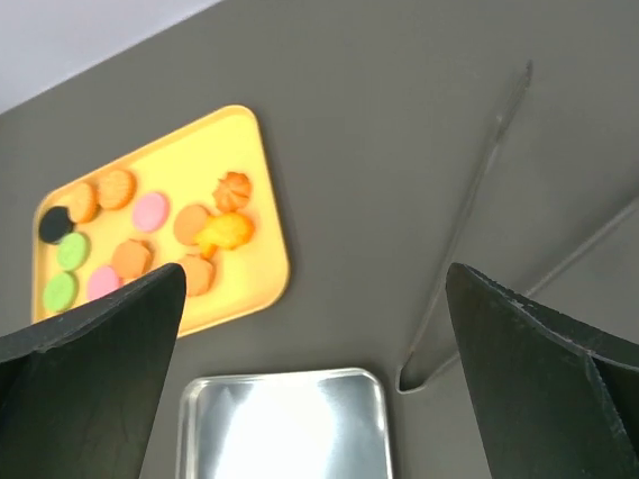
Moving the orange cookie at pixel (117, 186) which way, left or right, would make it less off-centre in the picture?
right

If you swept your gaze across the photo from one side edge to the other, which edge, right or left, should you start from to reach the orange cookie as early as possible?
left

